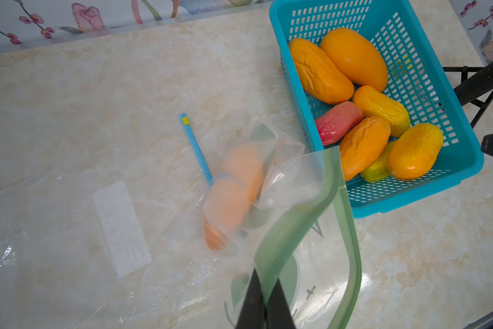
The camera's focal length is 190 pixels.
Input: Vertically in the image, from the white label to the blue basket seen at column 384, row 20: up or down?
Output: up
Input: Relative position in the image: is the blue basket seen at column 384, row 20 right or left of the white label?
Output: right
